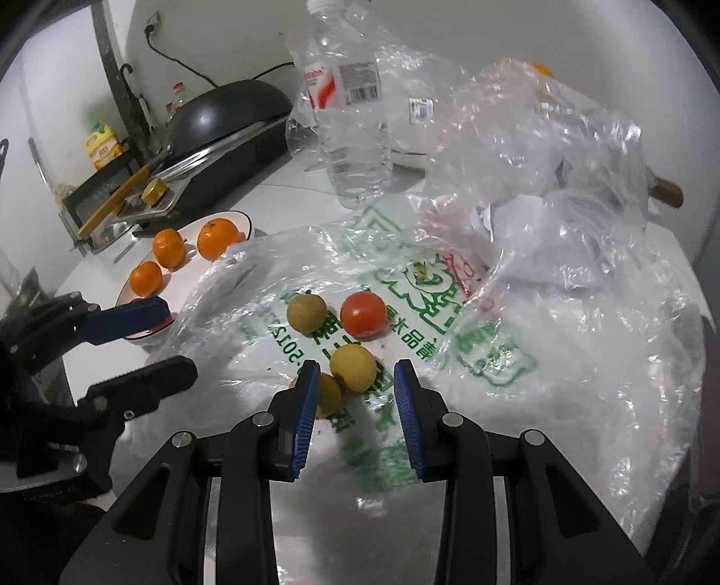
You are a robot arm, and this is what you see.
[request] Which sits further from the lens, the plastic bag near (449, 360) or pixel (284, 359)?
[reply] Pixel (284, 359).
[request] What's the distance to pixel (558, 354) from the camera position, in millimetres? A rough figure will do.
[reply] 122 millimetres.
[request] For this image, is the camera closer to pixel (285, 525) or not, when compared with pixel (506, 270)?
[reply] Yes.
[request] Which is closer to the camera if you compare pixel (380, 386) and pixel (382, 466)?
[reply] Pixel (382, 466).
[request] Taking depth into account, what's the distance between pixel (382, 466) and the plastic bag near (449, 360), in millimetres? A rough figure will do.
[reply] 68 millimetres.
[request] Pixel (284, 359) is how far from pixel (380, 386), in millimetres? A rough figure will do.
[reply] 64 millimetres.
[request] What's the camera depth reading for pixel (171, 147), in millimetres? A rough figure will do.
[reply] 369 millimetres.
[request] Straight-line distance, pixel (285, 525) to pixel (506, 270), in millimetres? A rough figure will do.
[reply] 178 millimetres.
